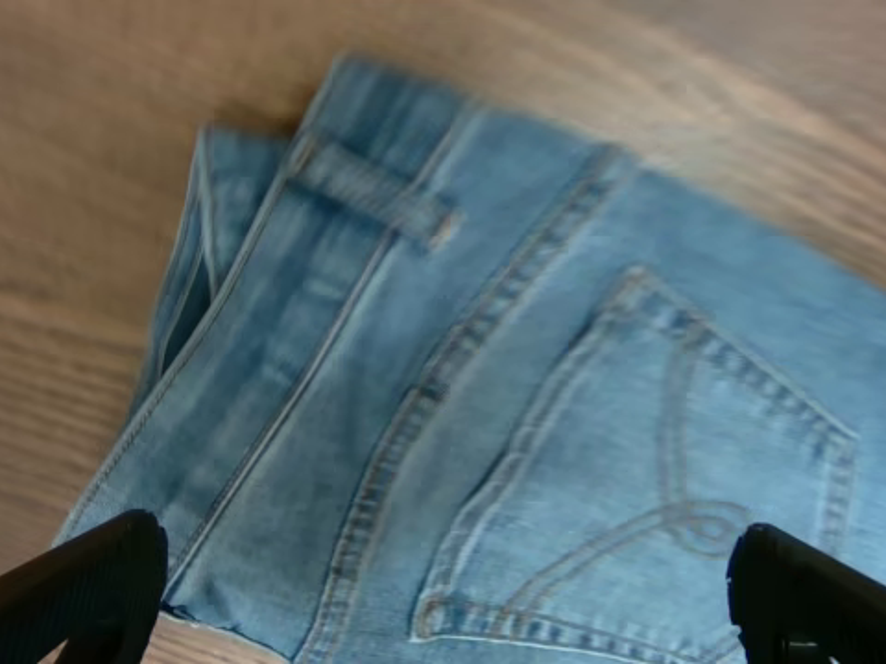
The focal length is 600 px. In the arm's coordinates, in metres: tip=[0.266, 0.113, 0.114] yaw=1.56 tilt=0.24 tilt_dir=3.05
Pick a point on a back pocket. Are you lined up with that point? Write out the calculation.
Back pocket: at (674, 445)
Spot straight below the gripper: (442, 369)
Offset right in the image: about 0.081 m
Offset up in the image: about -0.028 m
Image right, in the arm's axes = (cos(yaw), sin(yaw)) = (cos(1.56), sin(1.56)) = (0.011, 1.000)
Image up, in the arm's axes = (-sin(yaw), cos(yaw)) = (-1.000, 0.011)
Move = offset right * image right + offset up * image up = 0.081 * (0.011, 1.000) + (-0.028) * (-1.000, 0.011) = (0.029, 0.081) m
Target = tip + move = (0.266, 0.113) + (0.029, 0.081) = (0.295, 0.194) m
Length of the move = sqrt(0.029^2 + 0.081^2) = 0.086 m
Lined up (within 0.02 m)? 0.086 >= 0.02, so no
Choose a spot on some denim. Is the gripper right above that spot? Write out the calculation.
Denim: at (514, 371)
Spot straight below the gripper: (442, 369)
Offset right in the image: about 0.023 m
Offset up in the image: about -0.002 m
Image right, in the arm's axes = (cos(yaw), sin(yaw)) = (cos(1.56), sin(1.56)) = (0.011, 1.000)
Image up, in the arm's axes = (-sin(yaw), cos(yaw)) = (-1.000, 0.011)
Move = offset right * image right + offset up * image up = 0.023 * (0.011, 1.000) + (-0.002) * (-1.000, 0.011) = (0.002, 0.023) m
Target = tip + move = (0.266, 0.113) + (0.002, 0.023) = (0.268, 0.136) m
Length of the move = sqrt(0.002^2 + 0.023^2) = 0.023 m
Lined up (within 0.02 m)? 0.023 >= 0.02, so no
